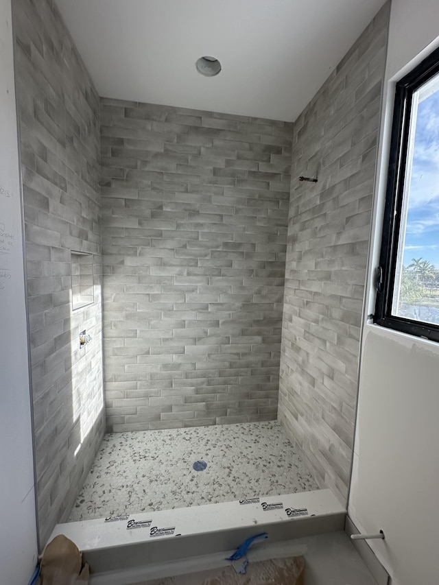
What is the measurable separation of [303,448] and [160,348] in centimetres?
137

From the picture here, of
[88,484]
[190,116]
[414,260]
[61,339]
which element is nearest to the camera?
[414,260]

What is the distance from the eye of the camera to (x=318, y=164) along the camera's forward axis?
172cm

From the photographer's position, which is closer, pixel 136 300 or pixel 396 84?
pixel 396 84

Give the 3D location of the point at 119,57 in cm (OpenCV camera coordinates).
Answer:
(-63, -147, 150)

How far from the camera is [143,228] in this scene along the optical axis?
1970 mm

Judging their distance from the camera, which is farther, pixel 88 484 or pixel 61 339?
pixel 88 484

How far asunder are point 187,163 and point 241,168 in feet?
1.51

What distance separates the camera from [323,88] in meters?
1.65

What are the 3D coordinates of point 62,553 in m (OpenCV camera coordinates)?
(-0.73, 1.21, 1.11)

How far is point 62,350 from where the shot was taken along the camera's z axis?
4.30 feet

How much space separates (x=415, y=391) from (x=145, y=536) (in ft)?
4.79

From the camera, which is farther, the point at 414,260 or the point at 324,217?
the point at 324,217

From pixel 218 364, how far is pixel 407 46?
223 cm

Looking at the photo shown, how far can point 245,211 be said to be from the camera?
209 cm

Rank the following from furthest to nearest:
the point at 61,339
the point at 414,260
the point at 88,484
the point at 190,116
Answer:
the point at 190,116 > the point at 88,484 > the point at 61,339 > the point at 414,260

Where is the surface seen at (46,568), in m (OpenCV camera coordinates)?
(-0.78, 1.25, 1.08)

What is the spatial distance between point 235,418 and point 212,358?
0.63 metres

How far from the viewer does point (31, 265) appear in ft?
3.41

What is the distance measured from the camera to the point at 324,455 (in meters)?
1.57

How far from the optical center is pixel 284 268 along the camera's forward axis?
86.8 inches

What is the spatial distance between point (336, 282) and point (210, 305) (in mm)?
1037

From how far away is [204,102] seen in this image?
186cm
